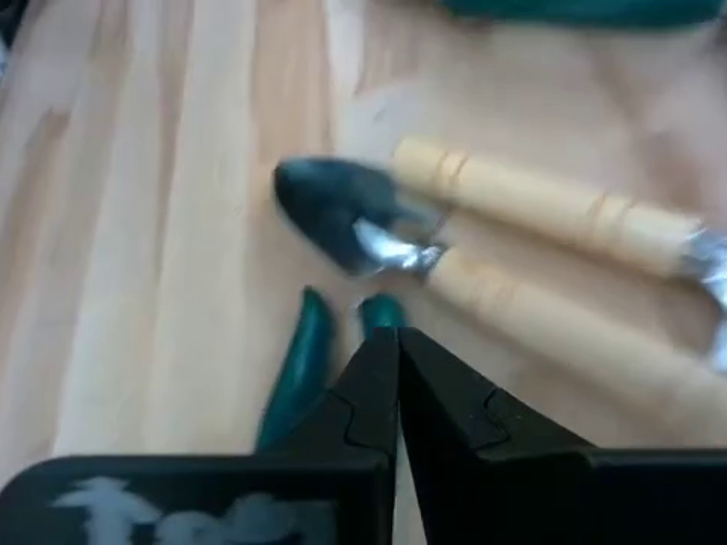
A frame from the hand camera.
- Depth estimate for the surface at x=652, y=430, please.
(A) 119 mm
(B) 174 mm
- A
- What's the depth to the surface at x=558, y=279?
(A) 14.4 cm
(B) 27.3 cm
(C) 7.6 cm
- A
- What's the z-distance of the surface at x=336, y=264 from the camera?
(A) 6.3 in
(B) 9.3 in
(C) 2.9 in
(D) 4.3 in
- A
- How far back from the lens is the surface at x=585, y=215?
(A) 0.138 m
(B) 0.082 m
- A
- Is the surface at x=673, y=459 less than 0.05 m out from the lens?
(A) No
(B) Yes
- B
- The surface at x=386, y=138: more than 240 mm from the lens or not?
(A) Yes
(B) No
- B
